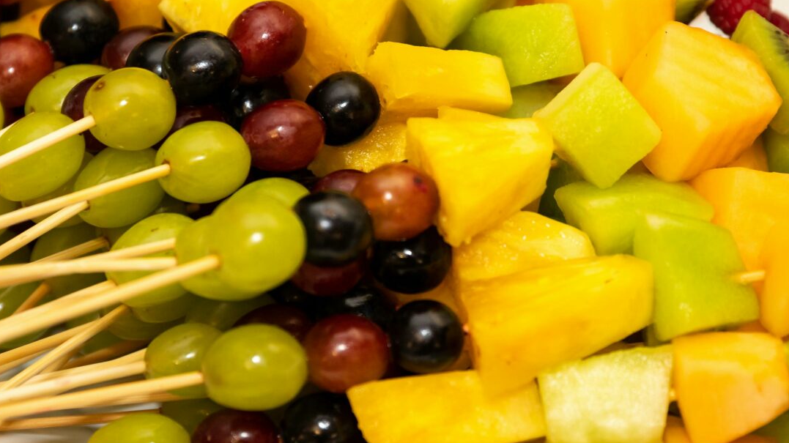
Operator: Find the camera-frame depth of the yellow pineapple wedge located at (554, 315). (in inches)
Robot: 17.1 inches, roughly.
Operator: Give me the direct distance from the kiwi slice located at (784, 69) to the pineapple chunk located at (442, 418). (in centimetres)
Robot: About 11.9 centimetres, straight-line.
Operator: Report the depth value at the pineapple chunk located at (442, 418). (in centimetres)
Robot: It's roughly 43.9 centimetres from the lens.
